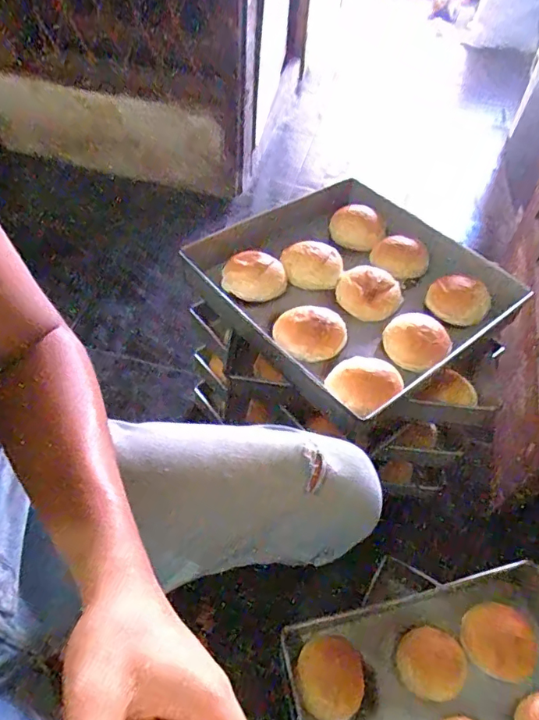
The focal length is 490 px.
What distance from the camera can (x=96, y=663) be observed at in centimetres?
23.8

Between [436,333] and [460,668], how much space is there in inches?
18.46

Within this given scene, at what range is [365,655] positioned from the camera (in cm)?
70.1

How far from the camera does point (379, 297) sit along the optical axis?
795mm

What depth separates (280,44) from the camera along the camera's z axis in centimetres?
205.7

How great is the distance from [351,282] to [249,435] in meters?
0.382

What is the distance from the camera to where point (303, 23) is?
2.033 m

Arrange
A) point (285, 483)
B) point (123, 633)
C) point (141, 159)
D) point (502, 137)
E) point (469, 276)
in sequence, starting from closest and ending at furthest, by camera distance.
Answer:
1. point (123, 633)
2. point (285, 483)
3. point (469, 276)
4. point (141, 159)
5. point (502, 137)

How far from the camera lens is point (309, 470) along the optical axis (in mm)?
504

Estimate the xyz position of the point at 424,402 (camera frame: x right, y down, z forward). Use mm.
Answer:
(220, 60, 692)

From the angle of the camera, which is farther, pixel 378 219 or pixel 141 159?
pixel 141 159

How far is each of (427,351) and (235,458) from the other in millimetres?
372

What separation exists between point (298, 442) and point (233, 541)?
0.121 meters

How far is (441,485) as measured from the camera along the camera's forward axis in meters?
0.892

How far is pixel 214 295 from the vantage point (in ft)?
2.431

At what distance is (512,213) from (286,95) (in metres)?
1.161

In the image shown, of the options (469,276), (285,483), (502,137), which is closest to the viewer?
(285,483)

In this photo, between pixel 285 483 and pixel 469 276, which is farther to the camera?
pixel 469 276

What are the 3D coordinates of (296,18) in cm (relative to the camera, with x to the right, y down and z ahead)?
(11.0, -137.9, 200.0)

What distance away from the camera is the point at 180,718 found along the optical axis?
0.797 feet

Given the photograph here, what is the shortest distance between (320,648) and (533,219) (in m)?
1.336

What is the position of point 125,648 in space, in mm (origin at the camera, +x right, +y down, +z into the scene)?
(-74, 149, 249)

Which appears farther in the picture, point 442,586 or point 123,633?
point 442,586
